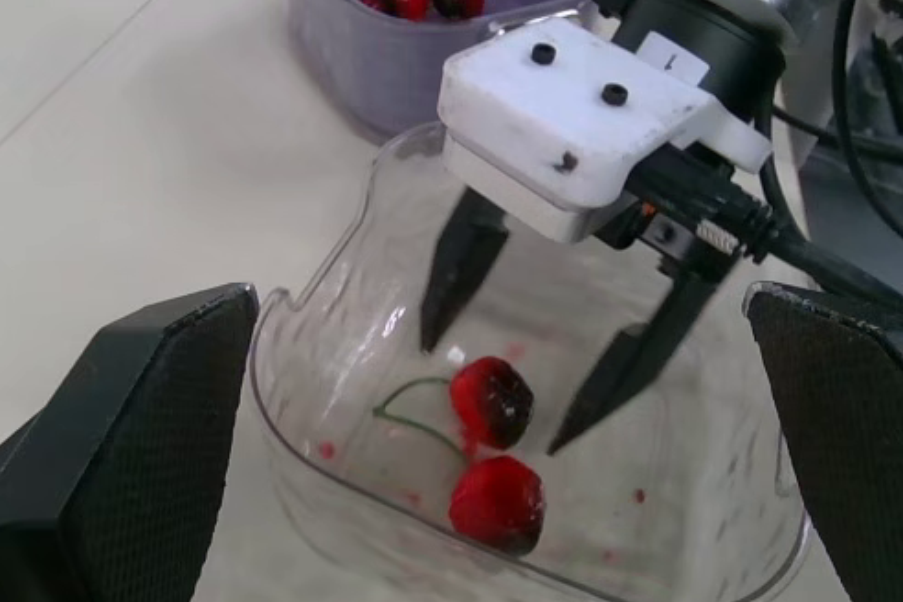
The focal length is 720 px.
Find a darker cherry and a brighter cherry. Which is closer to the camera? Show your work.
Darker cherry: at (494, 401), depth ≈ 24.2 cm
Brighter cherry: at (498, 500), depth ≈ 21.5 cm
Compare the depths: 21.5 < 24.2
Answer: brighter cherry
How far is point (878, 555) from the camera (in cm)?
7.2
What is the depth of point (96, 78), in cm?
37.8
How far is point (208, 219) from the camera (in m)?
0.315
